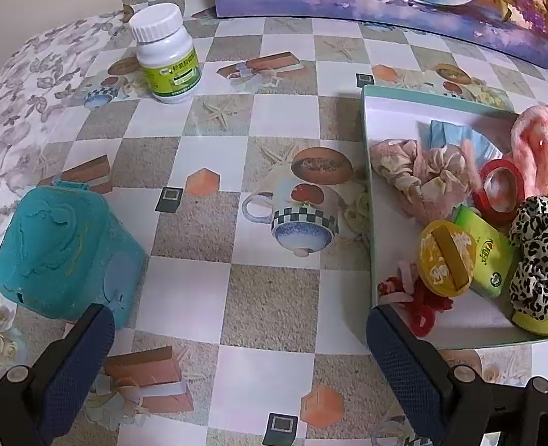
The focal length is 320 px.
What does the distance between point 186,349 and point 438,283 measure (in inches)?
7.01

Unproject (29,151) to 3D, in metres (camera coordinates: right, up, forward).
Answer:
(-0.300, 0.089, 0.302)

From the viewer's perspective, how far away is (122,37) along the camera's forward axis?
1.309 feet

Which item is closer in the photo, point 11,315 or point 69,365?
point 69,365

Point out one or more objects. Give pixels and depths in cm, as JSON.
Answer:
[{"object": "white pill bottle", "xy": [167, 54], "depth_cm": 25.7}, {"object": "teal soft pouch", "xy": [66, 254], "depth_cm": 14.9}]

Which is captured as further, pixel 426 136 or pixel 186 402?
pixel 426 136

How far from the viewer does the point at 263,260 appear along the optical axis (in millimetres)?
238

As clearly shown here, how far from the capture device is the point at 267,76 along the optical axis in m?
0.330

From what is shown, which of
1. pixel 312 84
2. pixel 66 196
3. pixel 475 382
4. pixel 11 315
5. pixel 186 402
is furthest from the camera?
pixel 312 84

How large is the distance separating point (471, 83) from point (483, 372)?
333mm

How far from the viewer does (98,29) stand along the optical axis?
1.396 feet

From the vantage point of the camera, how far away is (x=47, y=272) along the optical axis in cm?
14.4

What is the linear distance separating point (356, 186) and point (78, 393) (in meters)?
0.245

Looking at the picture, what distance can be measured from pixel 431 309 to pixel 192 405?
177 mm

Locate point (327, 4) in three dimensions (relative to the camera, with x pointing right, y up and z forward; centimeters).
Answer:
(8.6, 30.7, 37.1)

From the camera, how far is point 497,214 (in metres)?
0.223

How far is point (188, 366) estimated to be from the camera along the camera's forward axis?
0.667 feet

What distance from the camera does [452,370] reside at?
7.1 centimetres
